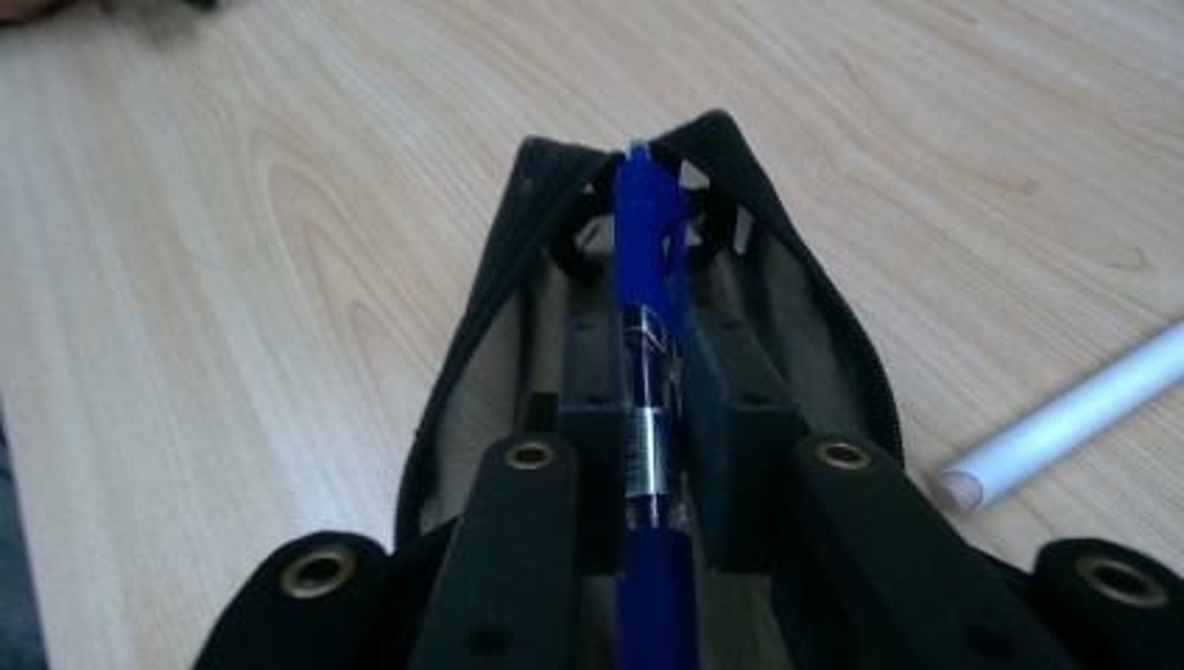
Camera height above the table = 0.183 m
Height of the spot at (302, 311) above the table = 0.000 m
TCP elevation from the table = 0.081 m
